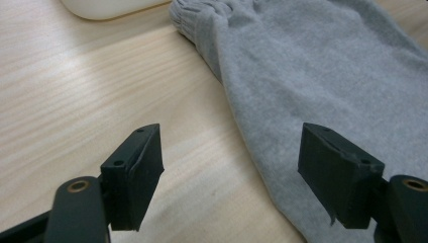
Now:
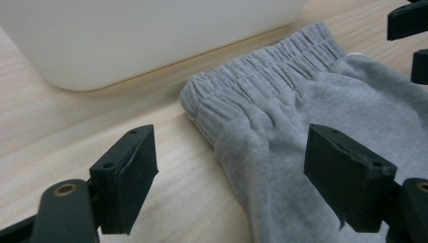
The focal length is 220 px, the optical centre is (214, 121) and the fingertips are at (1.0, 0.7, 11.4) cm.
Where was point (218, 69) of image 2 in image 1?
out of view
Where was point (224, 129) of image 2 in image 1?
[199, 18]
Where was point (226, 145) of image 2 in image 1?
[200, 29]
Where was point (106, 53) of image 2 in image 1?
out of view
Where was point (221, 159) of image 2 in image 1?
[200, 47]
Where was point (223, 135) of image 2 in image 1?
[199, 23]
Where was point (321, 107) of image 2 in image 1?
[274, 7]
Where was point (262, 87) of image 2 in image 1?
out of view
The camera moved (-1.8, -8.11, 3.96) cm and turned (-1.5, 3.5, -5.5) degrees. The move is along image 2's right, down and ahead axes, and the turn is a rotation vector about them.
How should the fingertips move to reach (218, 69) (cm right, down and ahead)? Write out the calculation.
Match in image 1: out of view, so can't triangulate
Estimated depth ≈ 14.5 cm
Right of the camera = (x - centre x) · depth / focal length = (218 - 214) · 14.5 / 220 = 0.3 cm
Down from the camera = (y - centre y) · depth / focal length = (69 - 121) · 14.5 / 220 = -3.4 cm
Offset = (right, down, depth) - fingertips = (0.3, -3.4, 14.5) - (1.0, 0.7, 11.4) = (-0.7, -4.1, 3.1) cm
Would the fingertips close on that exact spot? no
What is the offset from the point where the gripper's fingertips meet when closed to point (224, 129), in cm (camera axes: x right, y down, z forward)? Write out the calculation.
Match in image 1: (199, 18)
Lens distortion: small
Without the rotation = (199, 18) rotated by (1.5, -3.5, 5.5) degrees = (196, 9)
Shift in y = 9 - 129 = -120 px
Pixels from centre = 9 - 121 = -112 px
Depth = (focal length · move down - pixels from centre · move ahead) / shift = (220 · (-8.11) - (-112) · 3.96) / (-120) = (-1784.2 - (-443.52)) / (-120) = -1340.68 / (-120) = 11.2 cm
Right of the camera = (x - centre x) · depth / focal length = (224 - 214) · 11.2 / 220 = 0.5 cm
Down from the camera = (y - centre y) · depth / focal length = (129 - 121) · 11.2 / 220 = 0.4 cm
Offset = (right, down, depth) - fingertips = (0.5, 0.4, 11.2) - (1.0, 0.7, 11.4) = (-0.5, -0.3, -0.2) cm
Would the fingertips close on that exact spot? yes
